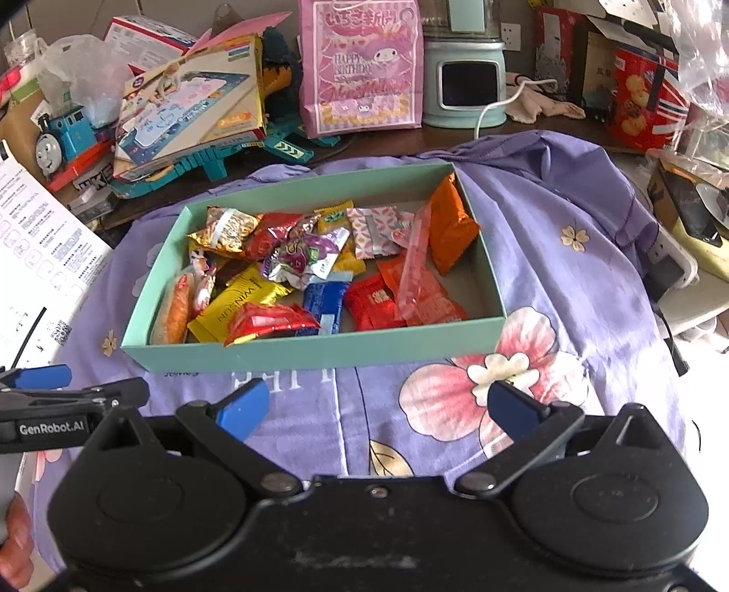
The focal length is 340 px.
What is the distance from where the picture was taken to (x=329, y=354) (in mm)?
285

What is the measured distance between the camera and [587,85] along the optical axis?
561 millimetres

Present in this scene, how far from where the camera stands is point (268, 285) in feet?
1.137

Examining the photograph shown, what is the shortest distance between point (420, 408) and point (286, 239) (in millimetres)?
247

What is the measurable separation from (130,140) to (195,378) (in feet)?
1.630

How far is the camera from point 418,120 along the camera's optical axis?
22.13 inches

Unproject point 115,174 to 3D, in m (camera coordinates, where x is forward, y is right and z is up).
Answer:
(0.463, -0.499, 0.239)

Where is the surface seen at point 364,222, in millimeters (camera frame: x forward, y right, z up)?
(393, -16, 91)

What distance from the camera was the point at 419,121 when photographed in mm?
565

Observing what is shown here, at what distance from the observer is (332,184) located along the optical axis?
41.8 centimetres

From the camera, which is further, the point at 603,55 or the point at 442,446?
the point at 603,55

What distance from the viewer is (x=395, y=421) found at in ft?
0.887

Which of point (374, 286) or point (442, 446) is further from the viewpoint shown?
point (374, 286)

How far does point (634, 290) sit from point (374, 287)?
1.037ft

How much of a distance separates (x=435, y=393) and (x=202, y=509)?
0.835ft

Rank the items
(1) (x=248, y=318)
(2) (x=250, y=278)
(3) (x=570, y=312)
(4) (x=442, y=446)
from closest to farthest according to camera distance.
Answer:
1. (4) (x=442, y=446)
2. (1) (x=248, y=318)
3. (3) (x=570, y=312)
4. (2) (x=250, y=278)

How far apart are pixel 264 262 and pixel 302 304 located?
2.51 inches

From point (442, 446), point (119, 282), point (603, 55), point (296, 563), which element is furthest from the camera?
point (603, 55)

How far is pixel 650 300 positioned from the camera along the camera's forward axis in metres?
0.328

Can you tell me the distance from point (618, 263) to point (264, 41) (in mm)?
724

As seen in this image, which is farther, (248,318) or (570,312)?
(570,312)

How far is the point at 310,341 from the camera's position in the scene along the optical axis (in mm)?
268

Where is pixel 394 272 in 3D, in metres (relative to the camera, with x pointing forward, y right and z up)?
(0.353, 0.017, 0.029)
